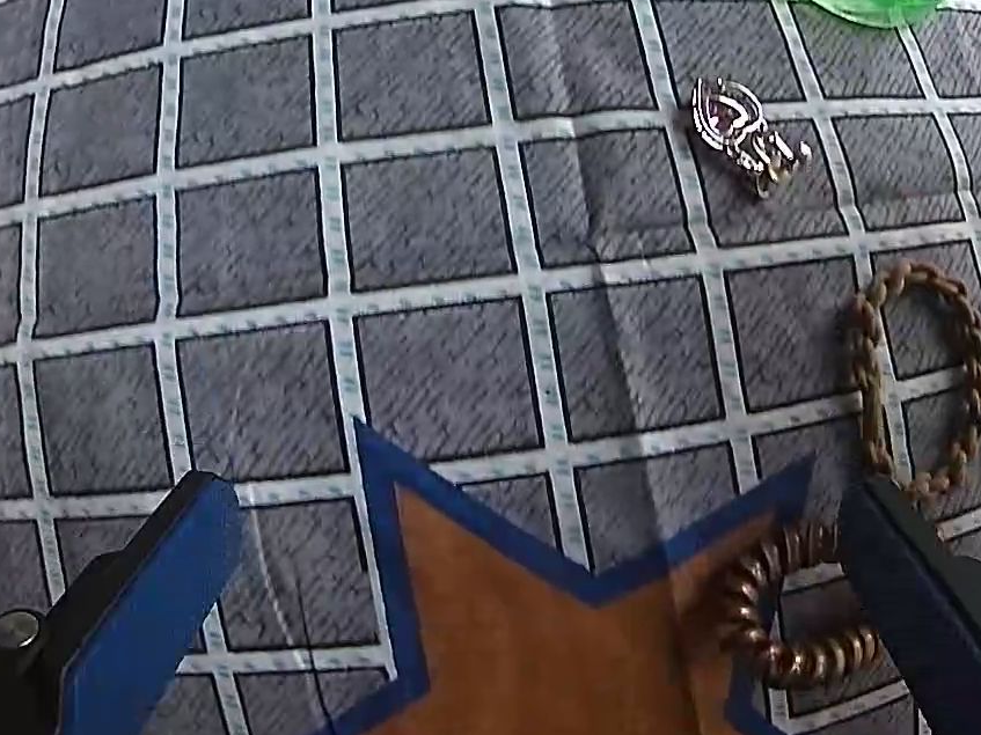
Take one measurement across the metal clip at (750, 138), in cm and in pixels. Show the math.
Physical span ≈ 3.3 cm
Edges: (696, 84), (789, 177)
Span in pixels = √((789 - 696)² + (177 - 84)²) = 132 px
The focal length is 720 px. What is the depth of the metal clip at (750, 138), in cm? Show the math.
Depth = focal length × physical span / span in pixels = 720 × 3.3 / 132 = 18.0 cm
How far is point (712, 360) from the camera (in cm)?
16.0
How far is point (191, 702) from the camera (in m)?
0.130
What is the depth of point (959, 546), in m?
0.153
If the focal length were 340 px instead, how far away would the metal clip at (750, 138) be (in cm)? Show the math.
Depth = focal length × physical span / span in pixels = 340 × 3.3 / 132 = 8.5 cm
